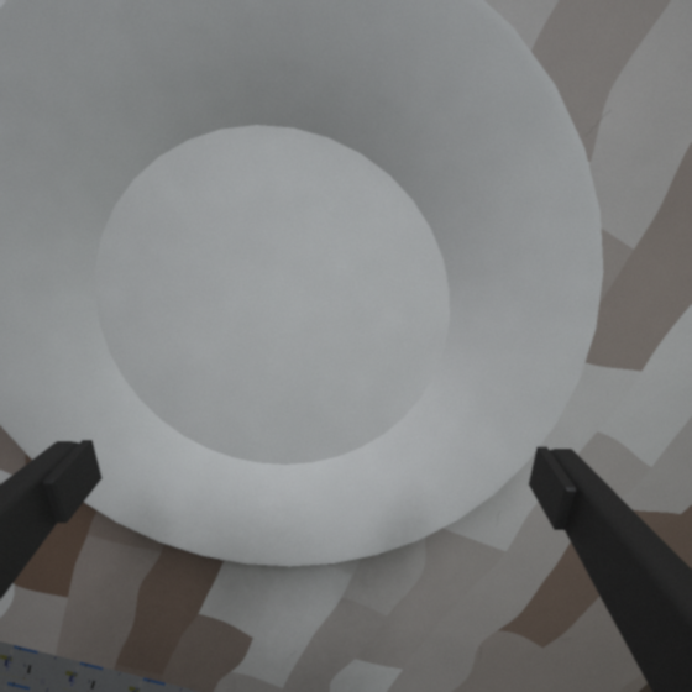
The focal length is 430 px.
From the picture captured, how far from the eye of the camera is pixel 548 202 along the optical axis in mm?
139

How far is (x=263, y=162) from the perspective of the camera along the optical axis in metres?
0.144

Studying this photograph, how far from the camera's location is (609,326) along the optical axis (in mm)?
169

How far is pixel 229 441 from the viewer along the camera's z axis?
0.187 m

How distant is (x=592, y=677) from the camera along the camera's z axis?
0.255 metres

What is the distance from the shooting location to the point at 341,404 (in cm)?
17.9

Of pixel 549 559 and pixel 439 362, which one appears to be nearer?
pixel 439 362

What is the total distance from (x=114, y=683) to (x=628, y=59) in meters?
2.107

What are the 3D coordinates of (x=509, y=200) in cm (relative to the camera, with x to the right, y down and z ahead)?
(5.4, -4.8, 14.1)

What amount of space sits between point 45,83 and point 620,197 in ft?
0.622

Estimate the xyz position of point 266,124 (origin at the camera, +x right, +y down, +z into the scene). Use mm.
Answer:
(-26, -72, 139)

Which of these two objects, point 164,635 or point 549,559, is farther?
point 164,635

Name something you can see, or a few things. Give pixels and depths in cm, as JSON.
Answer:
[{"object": "plate", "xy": [288, 263], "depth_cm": 15.7}]

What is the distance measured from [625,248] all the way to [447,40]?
0.317 feet

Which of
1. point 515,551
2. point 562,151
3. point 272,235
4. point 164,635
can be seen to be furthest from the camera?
point 164,635

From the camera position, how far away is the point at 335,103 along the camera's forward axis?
5.26 inches

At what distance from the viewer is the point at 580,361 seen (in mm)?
159

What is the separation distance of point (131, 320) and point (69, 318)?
2.2 centimetres
